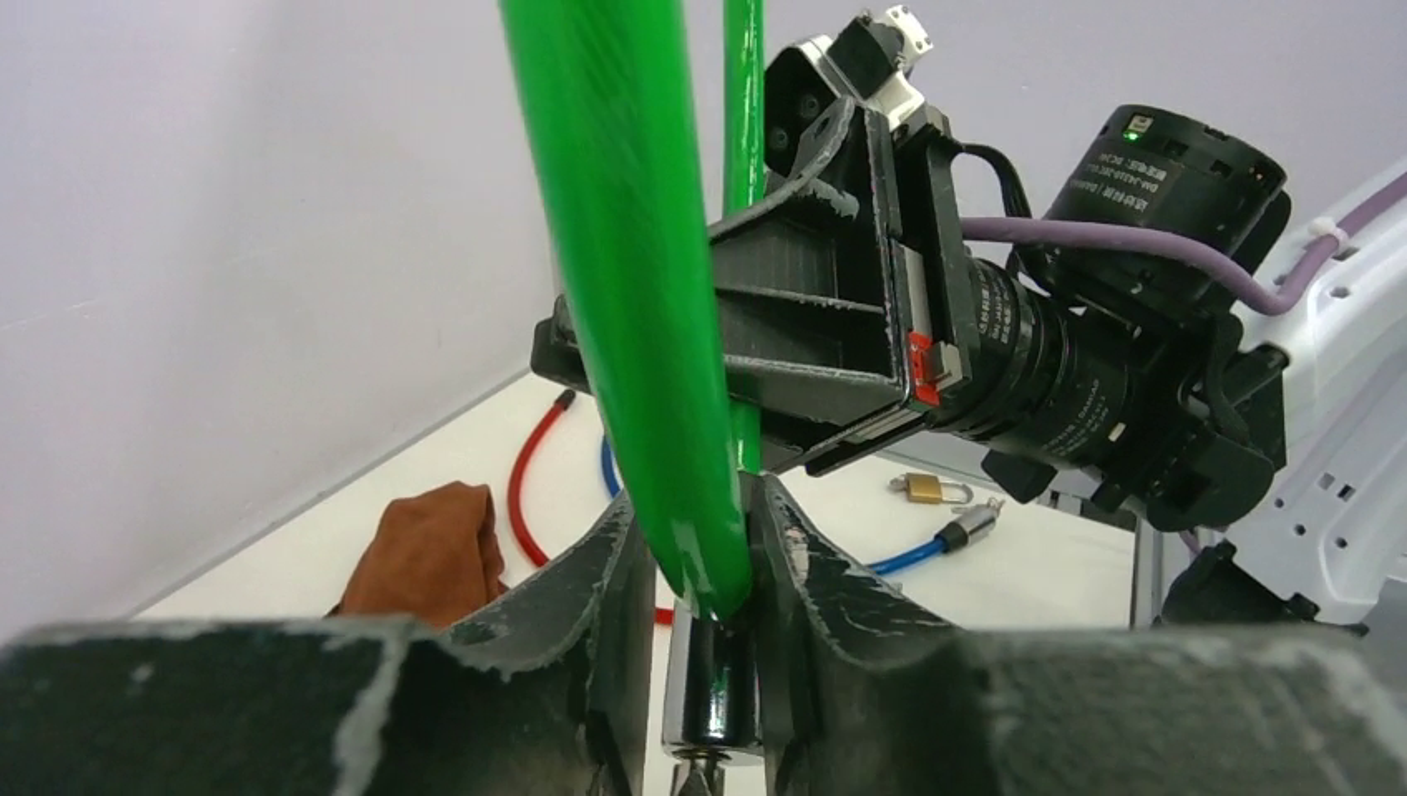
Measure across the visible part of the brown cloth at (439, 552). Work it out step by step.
Real span ≈ 10.5 cm
Endpoints: (370, 543), (503, 562)
Span in pixels = sqrt((503 - 370)^2 + (562 - 543)^2) = 134 px
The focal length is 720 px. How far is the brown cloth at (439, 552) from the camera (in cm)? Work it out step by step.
Distance from the camera = focal length * real span / span in pixels = 720 * 10.5 / 134 = 56.4 cm
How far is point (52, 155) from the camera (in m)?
0.482
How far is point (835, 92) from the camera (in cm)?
24.5
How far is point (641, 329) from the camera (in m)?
0.076
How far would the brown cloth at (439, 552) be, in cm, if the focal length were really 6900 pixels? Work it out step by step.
Distance from the camera = focal length * real span / span in pixels = 6900 * 10.5 / 134 = 540.7 cm
